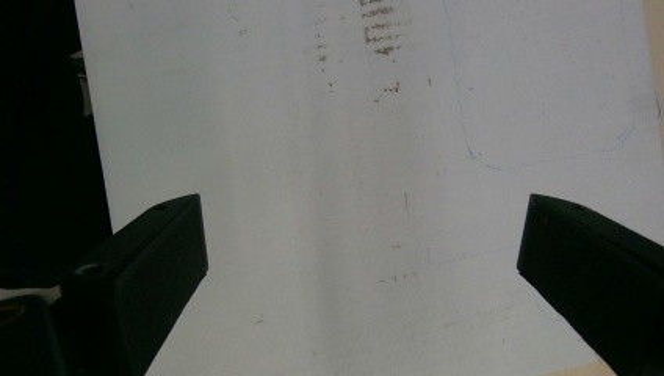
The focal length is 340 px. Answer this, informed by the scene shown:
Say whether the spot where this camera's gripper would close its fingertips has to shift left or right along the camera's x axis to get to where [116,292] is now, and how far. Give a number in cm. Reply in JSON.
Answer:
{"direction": "left", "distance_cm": 4.7}

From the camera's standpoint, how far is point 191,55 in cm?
27.1

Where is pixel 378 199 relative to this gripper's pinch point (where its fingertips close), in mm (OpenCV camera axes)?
(31, 4, 180)

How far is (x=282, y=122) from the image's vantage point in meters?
0.28

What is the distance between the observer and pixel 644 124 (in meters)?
0.33

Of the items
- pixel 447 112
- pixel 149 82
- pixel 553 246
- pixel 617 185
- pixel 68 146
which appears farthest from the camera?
pixel 68 146

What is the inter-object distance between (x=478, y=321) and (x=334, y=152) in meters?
0.20

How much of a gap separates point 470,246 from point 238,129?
0.23 meters

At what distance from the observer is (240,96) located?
0.28m

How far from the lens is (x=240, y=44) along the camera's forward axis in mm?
276

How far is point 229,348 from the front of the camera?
0.28m

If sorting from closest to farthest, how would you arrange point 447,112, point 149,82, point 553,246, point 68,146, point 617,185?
point 553,246 → point 149,82 → point 447,112 → point 617,185 → point 68,146

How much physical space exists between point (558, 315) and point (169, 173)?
368 mm

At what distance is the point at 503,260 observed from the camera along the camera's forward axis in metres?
0.31

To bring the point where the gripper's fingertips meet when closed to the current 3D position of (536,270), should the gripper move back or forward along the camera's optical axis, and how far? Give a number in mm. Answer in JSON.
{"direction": "back", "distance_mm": 24}

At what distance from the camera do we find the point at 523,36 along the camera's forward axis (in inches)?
12.18

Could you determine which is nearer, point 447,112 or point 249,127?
point 249,127

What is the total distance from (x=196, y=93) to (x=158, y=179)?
0.246ft

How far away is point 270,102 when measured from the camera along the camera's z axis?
0.28m

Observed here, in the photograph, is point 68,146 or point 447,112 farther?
point 68,146

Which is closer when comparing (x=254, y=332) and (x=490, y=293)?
(x=254, y=332)

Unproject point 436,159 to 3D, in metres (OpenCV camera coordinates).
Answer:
(0.092, -0.025, 0.299)

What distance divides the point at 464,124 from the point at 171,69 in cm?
25.0

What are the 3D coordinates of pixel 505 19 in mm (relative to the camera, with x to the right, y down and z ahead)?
(158, -153, 307)

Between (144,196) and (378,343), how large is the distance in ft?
0.75

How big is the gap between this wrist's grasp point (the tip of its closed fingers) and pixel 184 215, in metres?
0.05

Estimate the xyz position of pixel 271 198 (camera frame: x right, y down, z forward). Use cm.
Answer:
(-4.9, 0.9, 28.1)
